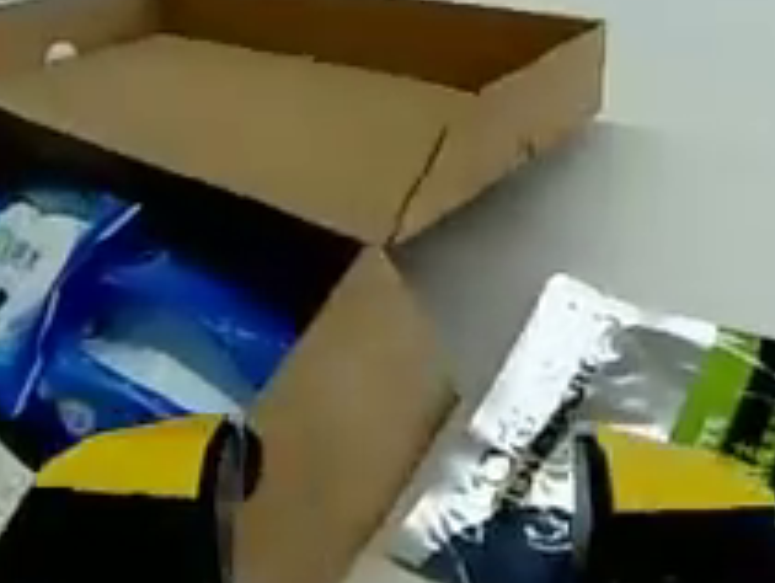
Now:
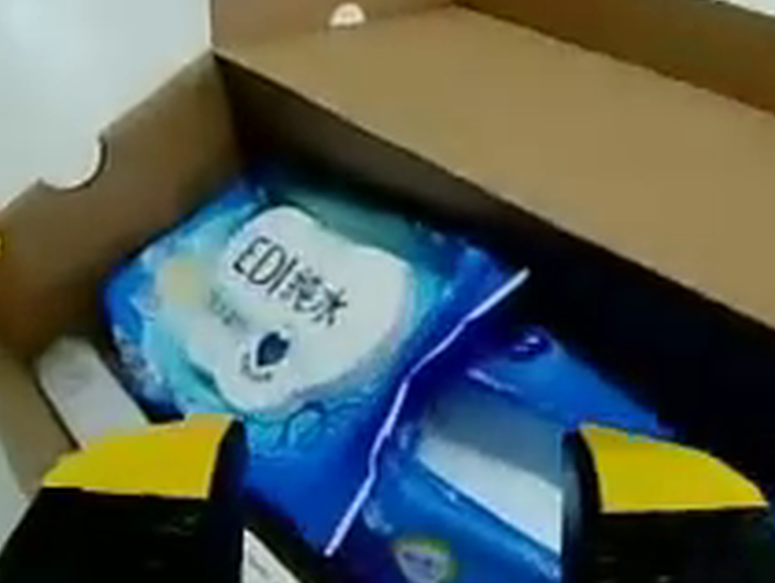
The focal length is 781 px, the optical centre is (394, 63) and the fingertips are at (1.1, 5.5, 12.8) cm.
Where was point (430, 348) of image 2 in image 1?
[72, 265]
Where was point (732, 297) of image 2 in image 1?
[265, 195]
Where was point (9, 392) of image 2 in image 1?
out of view
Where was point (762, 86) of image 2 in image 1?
[382, 52]
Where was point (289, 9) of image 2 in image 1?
[12, 50]
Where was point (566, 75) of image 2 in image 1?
[221, 70]
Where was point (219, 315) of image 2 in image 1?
out of view
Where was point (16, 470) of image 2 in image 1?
out of view
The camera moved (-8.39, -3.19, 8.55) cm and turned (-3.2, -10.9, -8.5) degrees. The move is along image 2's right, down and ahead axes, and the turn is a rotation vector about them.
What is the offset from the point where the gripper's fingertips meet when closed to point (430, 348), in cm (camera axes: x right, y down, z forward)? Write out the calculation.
Match in image 1: (72, 265)
Lens distortion: too large to triangulate
Depth by eye ~ 20.1 cm
Right of the camera ~ 1.0 cm
Down from the camera ~ 7.7 cm
From the fingertips = (right, down, depth) - fingertips = (1.0, 7.7, 20.1) - (1.1, 5.5, 12.8) = (-0.1, 2.2, 7.3) cm
Is that point where the fingertips would close? no
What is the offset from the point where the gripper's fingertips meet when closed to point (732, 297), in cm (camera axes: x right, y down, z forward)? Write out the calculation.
Match in image 1: (265, 195)
Lens distortion: too large to triangulate
Depth by eye ~ 16.8 cm
Right of the camera ~ 8.1 cm
Down from the camera ~ 5.6 cm
From the fingertips = (right, down, depth) - fingertips = (8.1, 5.6, 16.8) - (1.1, 5.5, 12.8) = (7.0, 0.1, 4.0) cm
Is that point where the fingertips would close? no
